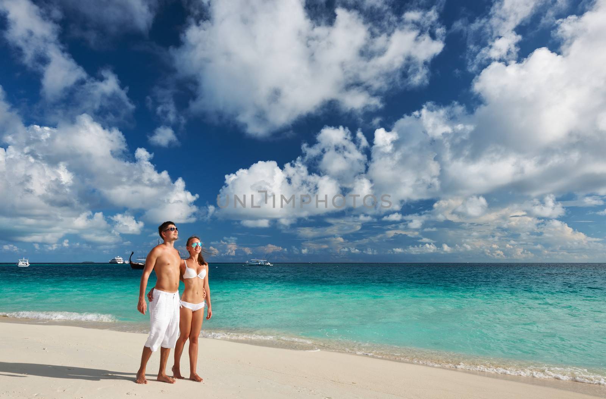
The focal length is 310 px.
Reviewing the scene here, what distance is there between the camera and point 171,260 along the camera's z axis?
4492 millimetres

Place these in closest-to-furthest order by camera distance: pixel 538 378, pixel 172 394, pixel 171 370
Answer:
pixel 172 394 < pixel 171 370 < pixel 538 378

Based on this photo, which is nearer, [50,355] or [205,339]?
[50,355]

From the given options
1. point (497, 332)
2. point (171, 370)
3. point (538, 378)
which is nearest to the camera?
point (171, 370)

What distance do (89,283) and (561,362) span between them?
41149 millimetres

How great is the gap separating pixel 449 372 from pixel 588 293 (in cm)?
2698

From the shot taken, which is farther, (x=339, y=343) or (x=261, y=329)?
(x=261, y=329)

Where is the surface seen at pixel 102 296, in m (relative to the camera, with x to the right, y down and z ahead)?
(-13.84, 6.70, 21.06)

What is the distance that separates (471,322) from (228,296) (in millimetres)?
15419

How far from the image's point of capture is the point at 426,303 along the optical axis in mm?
18438

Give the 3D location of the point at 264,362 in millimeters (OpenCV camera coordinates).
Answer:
(-837, 3555, 6660)

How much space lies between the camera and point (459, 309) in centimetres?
1608

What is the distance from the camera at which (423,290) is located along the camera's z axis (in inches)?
1068

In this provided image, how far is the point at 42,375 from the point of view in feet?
15.4

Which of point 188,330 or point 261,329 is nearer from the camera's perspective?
point 188,330

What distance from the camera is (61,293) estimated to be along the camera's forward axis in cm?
2300

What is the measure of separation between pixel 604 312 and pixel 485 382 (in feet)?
49.1

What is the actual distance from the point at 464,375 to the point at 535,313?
11413mm

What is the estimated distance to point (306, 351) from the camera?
26.8 feet

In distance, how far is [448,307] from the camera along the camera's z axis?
1677cm

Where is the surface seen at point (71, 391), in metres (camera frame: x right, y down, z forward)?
(-3.08, 2.55, 4.07)

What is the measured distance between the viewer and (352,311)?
50.9 feet

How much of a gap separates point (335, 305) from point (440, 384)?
39.5ft
